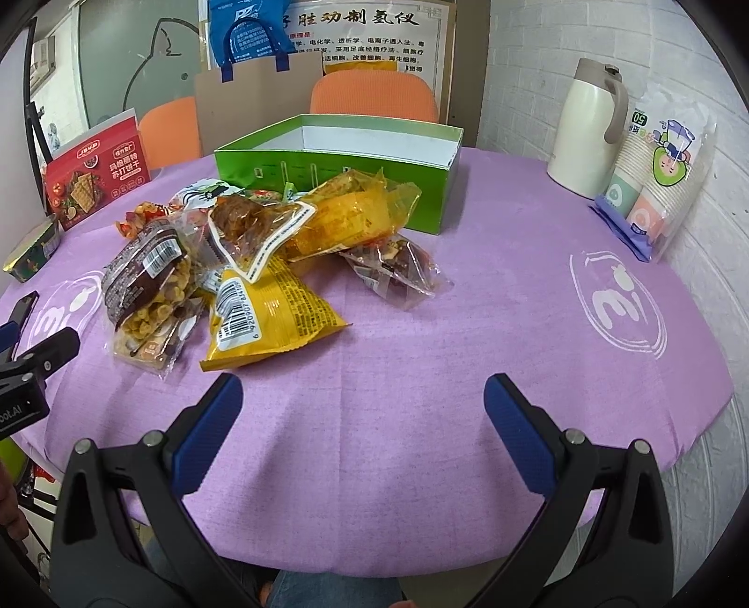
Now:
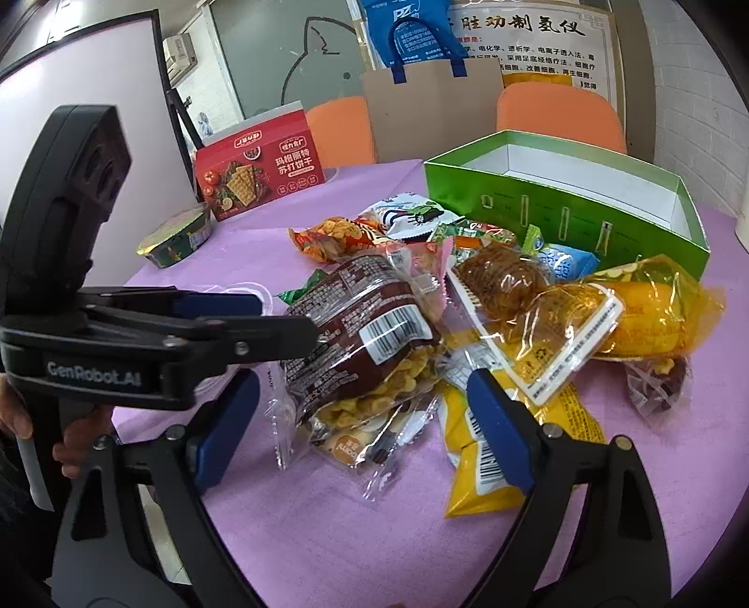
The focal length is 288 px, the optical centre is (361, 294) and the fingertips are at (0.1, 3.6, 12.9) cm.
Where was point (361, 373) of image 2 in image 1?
[145, 286]
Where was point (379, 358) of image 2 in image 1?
[154, 274]
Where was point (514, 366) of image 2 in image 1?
[238, 264]
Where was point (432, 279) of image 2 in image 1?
[194, 226]
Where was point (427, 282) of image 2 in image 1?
[191, 229]
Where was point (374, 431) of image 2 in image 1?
[164, 335]
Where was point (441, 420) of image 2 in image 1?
[209, 320]
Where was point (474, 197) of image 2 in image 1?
[250, 171]
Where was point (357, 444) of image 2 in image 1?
[155, 345]
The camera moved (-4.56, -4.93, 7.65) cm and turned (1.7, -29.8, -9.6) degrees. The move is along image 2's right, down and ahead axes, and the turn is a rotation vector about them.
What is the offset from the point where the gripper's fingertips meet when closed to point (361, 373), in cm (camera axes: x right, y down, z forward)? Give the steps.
Match in image 1: (145, 286)
Lens distortion: too large to triangulate
Estimated depth ≈ 11.9 cm
Right of the camera = (x − centre x) × depth ÷ focal length = (361 − 361) × 11.9 ÷ 288 = 0.0 cm
Down from the camera = (y − centre y) × depth ÷ focal length = (373 − 294) × 11.9 ÷ 288 = 3.3 cm
From the fingertips = (right, down, depth) − fingertips = (0.0, 3.3, 11.9) − (0.1, 3.6, 12.9) = (-0.1, -0.3, -1.0) cm
Between the fingers? yes
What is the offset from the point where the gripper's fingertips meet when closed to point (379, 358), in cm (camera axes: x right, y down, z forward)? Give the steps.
Match in image 1: (154, 274)
Lens distortion: too large to triangulate
Estimated depth ≈ 11.8 cm
Right of the camera = (x − centre x) × depth ÷ focal length = (379 − 361) × 11.8 ÷ 288 = 0.7 cm
Down from the camera = (y − centre y) × depth ÷ focal length = (358 − 294) × 11.8 ÷ 288 = 2.6 cm
From the fingertips = (right, down, depth) − fingertips = (0.7, 2.6, 11.8) − (0.1, 3.6, 12.9) = (0.6, -1.0, -1.1) cm
Between the fingers? maybe
